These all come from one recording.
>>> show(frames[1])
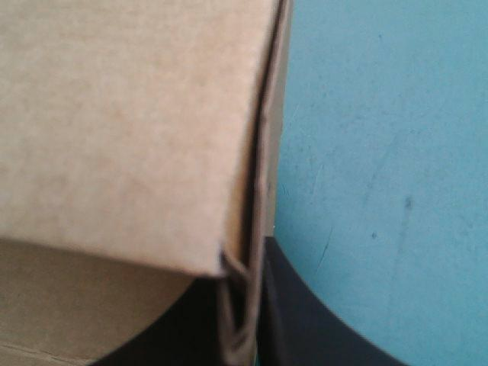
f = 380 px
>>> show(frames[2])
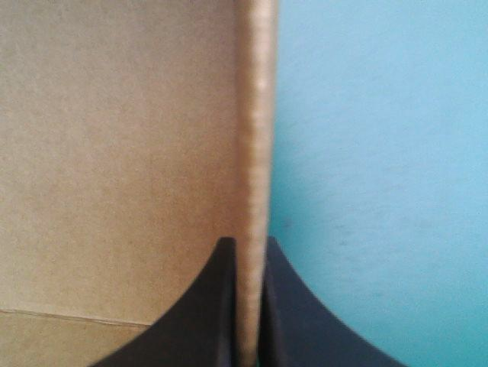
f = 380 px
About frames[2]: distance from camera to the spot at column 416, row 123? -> 10.8 in
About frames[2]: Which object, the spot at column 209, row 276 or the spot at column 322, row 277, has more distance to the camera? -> the spot at column 322, row 277
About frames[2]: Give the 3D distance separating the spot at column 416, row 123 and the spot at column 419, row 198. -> 2.1 in
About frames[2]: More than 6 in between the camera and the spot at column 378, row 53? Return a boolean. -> true
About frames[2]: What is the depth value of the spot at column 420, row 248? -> 10.9 in
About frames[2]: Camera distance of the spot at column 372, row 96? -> 10.8 in
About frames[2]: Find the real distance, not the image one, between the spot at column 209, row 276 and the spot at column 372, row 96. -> 8.8 in
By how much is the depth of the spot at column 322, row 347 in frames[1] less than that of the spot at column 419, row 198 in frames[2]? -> 8.3 in
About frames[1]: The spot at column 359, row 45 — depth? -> 12.8 in
